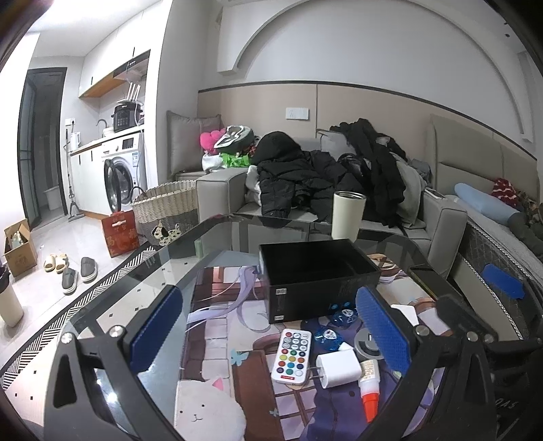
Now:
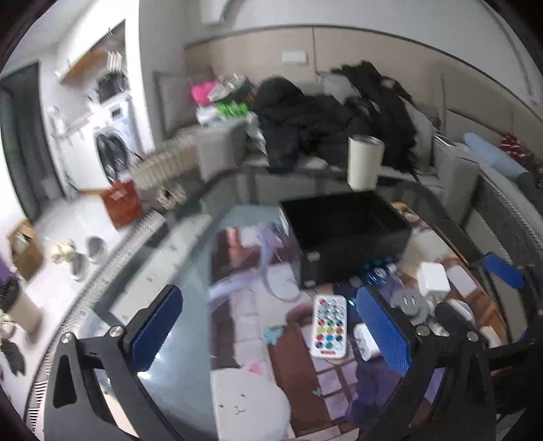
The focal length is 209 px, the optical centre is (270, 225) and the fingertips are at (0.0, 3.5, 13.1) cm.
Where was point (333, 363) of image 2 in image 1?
[291, 388]
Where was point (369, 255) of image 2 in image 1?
[337, 296]
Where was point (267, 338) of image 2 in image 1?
[233, 359]
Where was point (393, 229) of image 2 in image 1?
[361, 273]
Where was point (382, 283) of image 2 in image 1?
[349, 322]
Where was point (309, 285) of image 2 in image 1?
[278, 319]
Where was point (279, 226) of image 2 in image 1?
[258, 268]
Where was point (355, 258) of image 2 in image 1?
[323, 298]
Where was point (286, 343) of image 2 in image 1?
[250, 365]
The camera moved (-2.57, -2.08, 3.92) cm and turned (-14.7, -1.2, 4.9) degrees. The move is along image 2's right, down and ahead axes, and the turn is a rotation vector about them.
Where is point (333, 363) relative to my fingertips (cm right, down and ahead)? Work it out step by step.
In image 1: (291, 388)
Lens distortion: too large to triangulate
Depth ≈ 18.4 cm
Right of the camera ≈ 6.9 cm
Down from the camera ≈ 15.0 cm
Offset = (right, down, depth) − fingertips = (6.9, 15.0, 18.4) − (0.0, 3.5, 13.1) = (6.9, 11.5, 5.3) cm
Is that point where the fingertips would close? no
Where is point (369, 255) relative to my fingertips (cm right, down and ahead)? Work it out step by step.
In image 1: (337, 296)
Lens distortion: too large to triangulate
Depth ≈ 24.9 cm
Right of the camera ≈ 13.0 cm
Down from the camera ≈ 3.9 cm
Offset = (right, down, depth) − fingertips = (13.0, 3.9, 24.9) − (0.0, 3.5, 13.1) = (13.0, 0.4, 11.8) cm
Is that point where the fingertips would close? no
